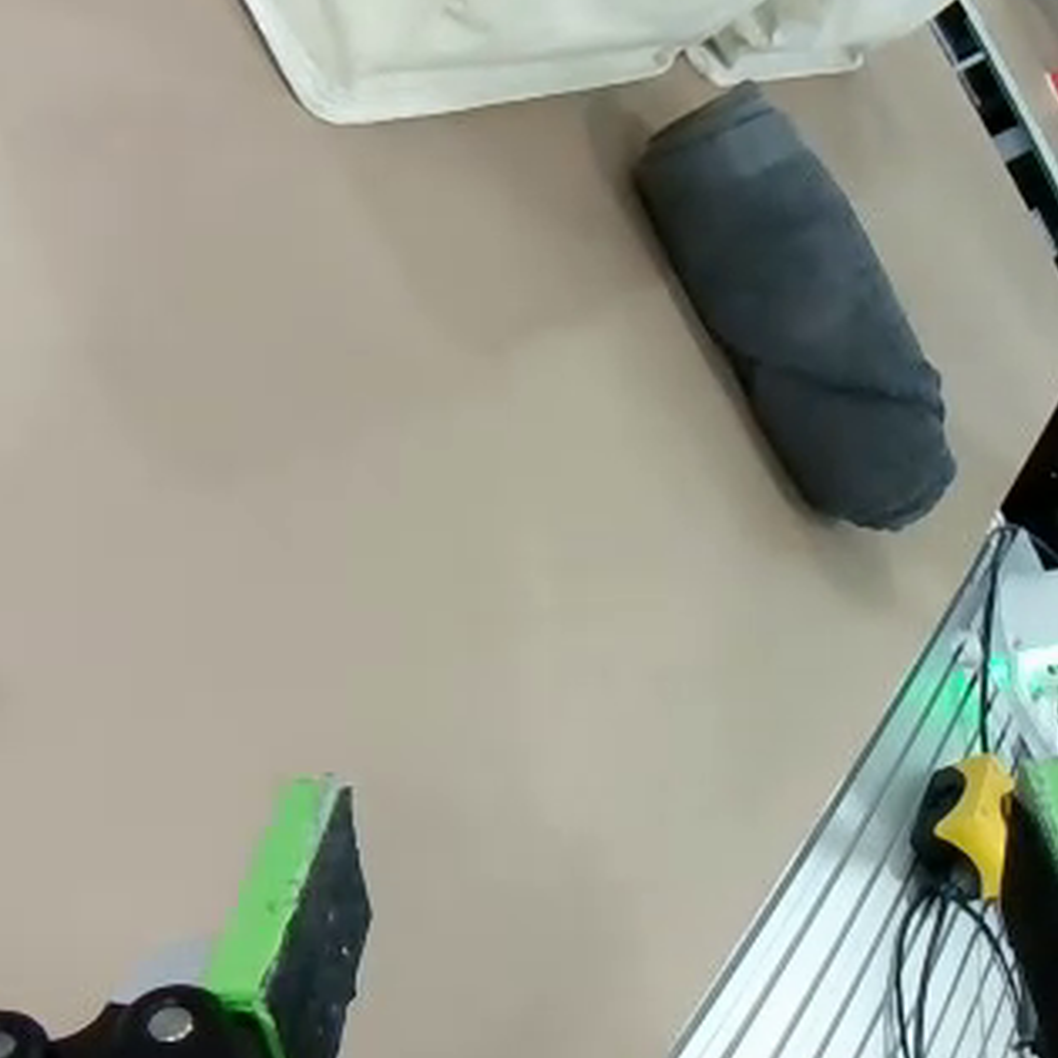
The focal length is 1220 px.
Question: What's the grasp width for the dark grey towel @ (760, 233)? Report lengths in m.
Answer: Around 0.081 meters

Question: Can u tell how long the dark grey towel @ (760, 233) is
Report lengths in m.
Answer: Around 0.206 meters

